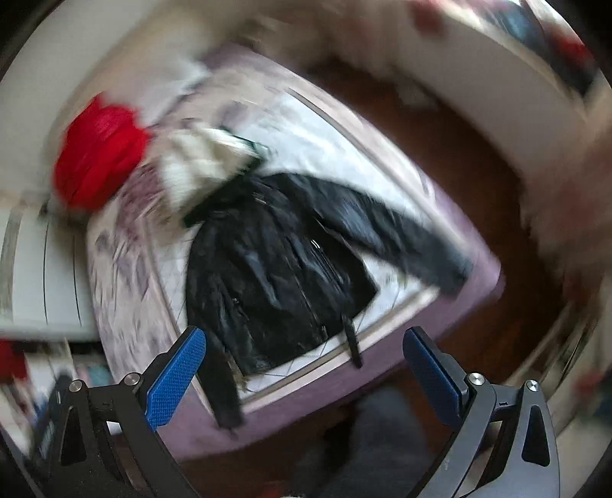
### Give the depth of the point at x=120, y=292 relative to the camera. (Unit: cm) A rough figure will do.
76 centimeters.

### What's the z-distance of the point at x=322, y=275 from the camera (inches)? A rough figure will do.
21 inches.

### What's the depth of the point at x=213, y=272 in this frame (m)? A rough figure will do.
0.61 meters.

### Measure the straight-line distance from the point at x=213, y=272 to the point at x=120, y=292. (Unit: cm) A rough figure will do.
55 centimeters.

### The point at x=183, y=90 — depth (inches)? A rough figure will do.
35 inches.

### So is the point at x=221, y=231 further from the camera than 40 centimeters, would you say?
Yes.

